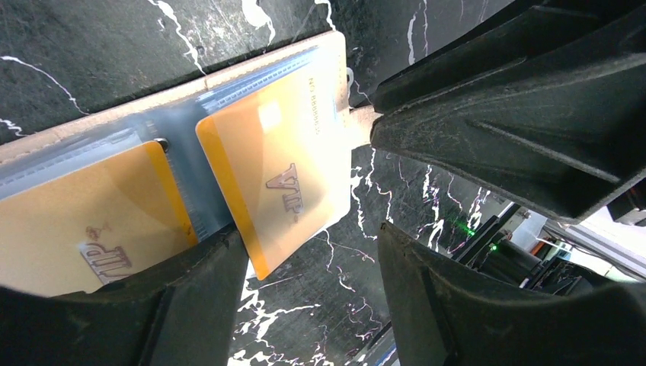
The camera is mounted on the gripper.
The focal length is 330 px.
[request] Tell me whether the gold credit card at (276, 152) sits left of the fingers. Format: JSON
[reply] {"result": true}
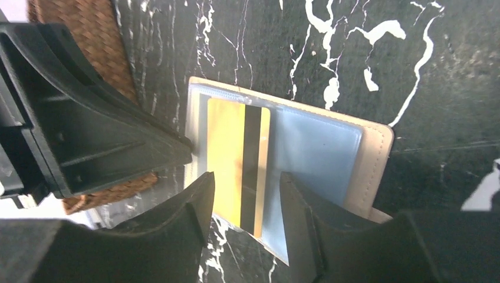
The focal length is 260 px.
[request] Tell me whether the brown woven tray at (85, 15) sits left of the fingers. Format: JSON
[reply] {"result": true}
